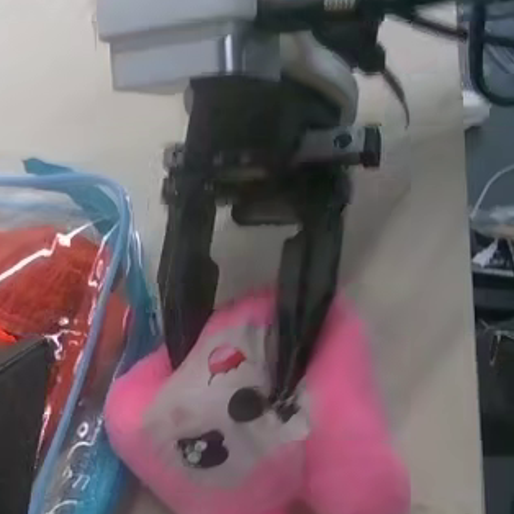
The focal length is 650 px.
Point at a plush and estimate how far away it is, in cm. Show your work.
Pixel: (228, 457)
Edges: (160, 498), (373, 379)
Apparent size = √((373 - 160)² + (498 - 379)²) = 244 px
Physical size ≈ 8.4 cm
Depth = focal length · physical size / apparent size = 650 · 8.4 / 244 = 22.4 cm
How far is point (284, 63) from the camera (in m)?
0.210
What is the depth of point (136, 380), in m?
0.233
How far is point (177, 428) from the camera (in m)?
0.217
